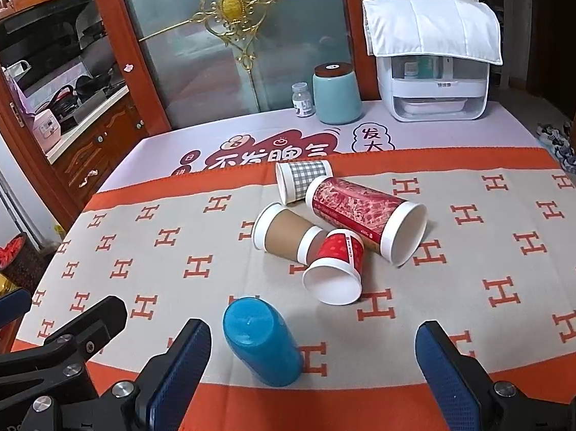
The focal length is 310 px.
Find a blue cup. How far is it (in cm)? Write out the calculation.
Position in the image: (258, 336)
Endpoints: (236, 355), (288, 328)
Size in pixels = sqrt((288 - 236)**2 + (355 - 328)**2) = 59 px
Real size ~ 5.7 cm
Depth = focal length * real size / size in pixels = 310 * 5.7 / 59 = 29.9 cm
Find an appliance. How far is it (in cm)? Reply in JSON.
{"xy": [436, 87], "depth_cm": 60.4}
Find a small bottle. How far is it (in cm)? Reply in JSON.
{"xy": [303, 101], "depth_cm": 76.0}
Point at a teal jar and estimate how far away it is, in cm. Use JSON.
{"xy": [337, 99], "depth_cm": 68.1}
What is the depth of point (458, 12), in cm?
48.4
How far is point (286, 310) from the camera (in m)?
0.410
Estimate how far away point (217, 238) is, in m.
0.523
